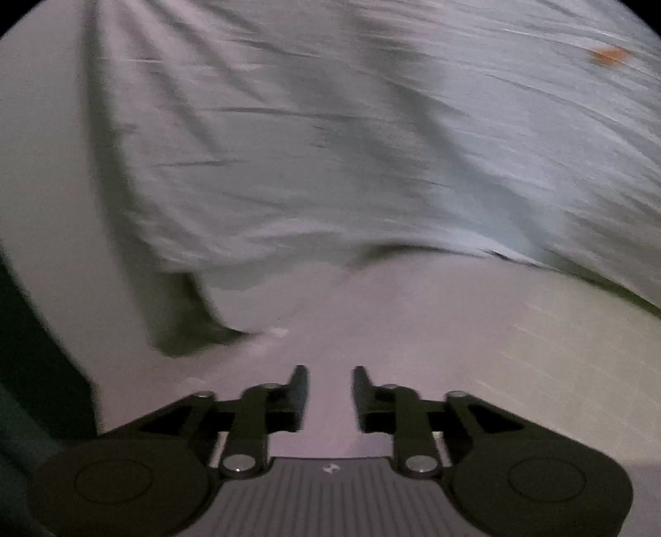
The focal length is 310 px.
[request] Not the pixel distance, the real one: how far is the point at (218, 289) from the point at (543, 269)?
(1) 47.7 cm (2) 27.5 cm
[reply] 1
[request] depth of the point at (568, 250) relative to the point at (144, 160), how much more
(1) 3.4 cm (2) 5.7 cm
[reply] 2
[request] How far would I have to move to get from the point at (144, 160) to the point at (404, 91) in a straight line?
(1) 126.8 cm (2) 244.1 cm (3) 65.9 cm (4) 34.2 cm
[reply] 4
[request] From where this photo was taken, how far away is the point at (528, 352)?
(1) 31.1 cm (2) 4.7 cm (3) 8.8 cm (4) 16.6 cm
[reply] 1
